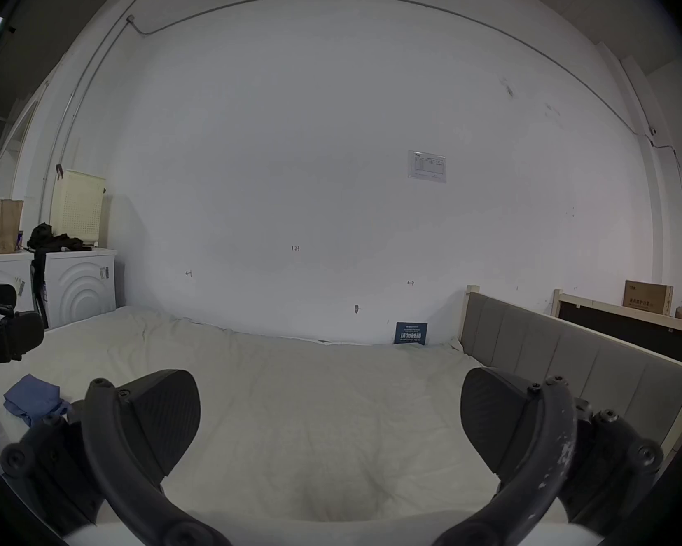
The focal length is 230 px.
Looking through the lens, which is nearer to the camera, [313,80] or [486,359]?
[486,359]

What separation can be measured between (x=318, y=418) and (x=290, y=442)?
0.393 ft

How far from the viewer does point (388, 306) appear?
1.192 m

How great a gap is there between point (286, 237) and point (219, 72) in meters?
1.289

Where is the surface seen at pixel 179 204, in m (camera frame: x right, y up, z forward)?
(-0.959, 0.393, 1.132)

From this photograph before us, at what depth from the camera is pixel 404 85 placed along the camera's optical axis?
107.2cm

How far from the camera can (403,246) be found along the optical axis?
1167 mm

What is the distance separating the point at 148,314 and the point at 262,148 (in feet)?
3.722

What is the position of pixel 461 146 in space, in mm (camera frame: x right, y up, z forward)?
(716, 727, 1116)

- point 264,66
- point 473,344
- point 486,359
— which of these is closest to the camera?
point 486,359

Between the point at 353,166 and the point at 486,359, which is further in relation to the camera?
the point at 353,166

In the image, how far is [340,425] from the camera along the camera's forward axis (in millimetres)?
542

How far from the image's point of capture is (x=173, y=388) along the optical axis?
0.065 meters

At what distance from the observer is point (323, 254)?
1.166 meters

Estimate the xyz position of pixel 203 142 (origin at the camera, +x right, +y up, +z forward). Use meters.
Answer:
(-0.829, 0.775, 1.096)

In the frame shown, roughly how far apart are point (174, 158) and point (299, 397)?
149.7cm

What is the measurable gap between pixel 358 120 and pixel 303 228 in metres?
0.677

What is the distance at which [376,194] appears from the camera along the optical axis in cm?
114.3

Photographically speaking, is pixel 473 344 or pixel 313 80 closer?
pixel 473 344

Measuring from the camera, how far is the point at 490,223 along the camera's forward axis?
1.159m

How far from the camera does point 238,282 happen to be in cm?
117.1

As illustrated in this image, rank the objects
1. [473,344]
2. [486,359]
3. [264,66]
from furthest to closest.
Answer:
1. [264,66]
2. [473,344]
3. [486,359]

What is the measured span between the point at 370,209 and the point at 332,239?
24.4 cm
